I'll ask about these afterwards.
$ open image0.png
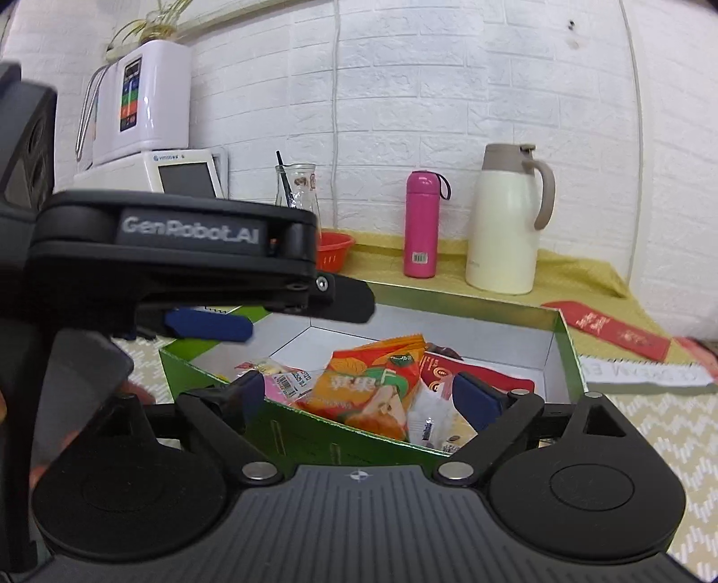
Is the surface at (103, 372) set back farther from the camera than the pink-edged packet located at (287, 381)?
No

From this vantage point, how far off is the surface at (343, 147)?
Depth: 0.668 metres.

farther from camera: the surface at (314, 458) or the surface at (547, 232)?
Looks like the surface at (547, 232).

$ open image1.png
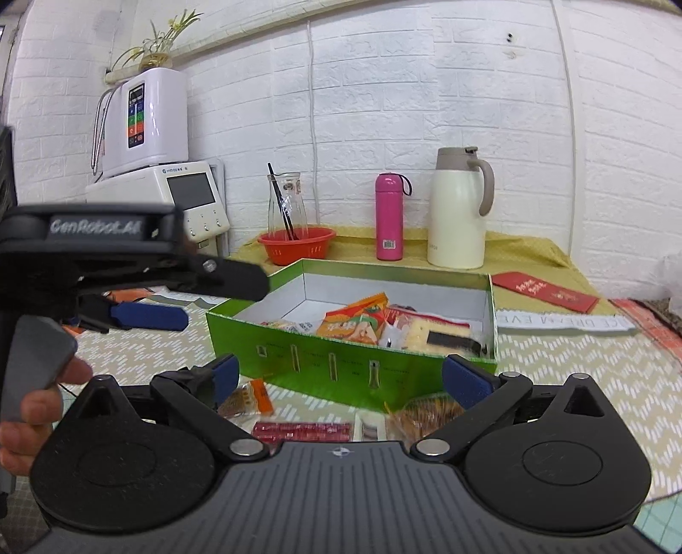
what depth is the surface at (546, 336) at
0.347 metres or so.

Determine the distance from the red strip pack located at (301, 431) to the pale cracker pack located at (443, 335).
0.143 metres or so.

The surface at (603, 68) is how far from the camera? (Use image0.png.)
Looks like 0.434 metres.

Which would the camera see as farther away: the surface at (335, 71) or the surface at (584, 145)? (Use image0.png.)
The more distant is the surface at (335, 71).

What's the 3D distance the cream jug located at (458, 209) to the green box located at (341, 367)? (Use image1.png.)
It comes to 0.478 metres.

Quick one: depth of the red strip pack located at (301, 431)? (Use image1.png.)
Around 0.219 metres.

